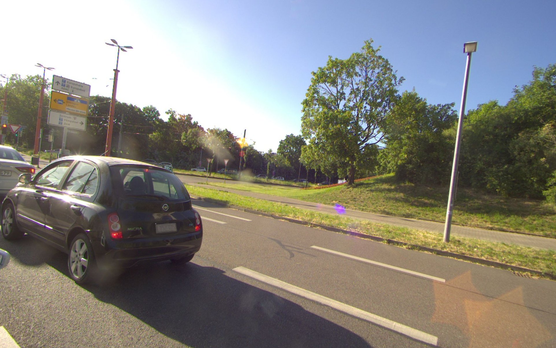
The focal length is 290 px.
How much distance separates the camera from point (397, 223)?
1321cm

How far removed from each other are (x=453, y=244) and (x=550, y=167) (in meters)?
12.3

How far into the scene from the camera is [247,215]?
451 inches

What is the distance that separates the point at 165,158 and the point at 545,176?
7081 cm

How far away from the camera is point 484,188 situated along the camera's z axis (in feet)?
58.0

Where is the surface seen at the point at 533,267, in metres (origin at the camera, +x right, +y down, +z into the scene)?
(6.66, 2.35, 7.38)

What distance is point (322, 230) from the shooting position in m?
10.1

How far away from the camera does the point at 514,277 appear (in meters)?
6.86

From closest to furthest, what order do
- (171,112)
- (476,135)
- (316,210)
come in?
(316,210), (476,135), (171,112)

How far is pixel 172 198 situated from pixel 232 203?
382 inches

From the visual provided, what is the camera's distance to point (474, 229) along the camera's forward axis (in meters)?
13.1

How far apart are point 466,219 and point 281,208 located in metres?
9.66

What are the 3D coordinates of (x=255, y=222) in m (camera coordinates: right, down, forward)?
(-0.78, 1.63, 10.03)

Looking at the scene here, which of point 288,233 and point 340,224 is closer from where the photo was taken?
point 288,233

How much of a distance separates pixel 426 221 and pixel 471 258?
7039 mm

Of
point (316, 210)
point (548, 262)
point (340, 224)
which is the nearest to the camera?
point (548, 262)

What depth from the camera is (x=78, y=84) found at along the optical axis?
810 inches

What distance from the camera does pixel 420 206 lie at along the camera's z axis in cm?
1708

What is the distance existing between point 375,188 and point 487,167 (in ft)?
23.3

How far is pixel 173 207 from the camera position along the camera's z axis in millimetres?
3962

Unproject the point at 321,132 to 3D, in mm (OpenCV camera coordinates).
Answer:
(3063, -2768, 20179)

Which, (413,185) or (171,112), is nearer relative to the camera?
(413,185)

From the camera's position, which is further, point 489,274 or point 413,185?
point 413,185
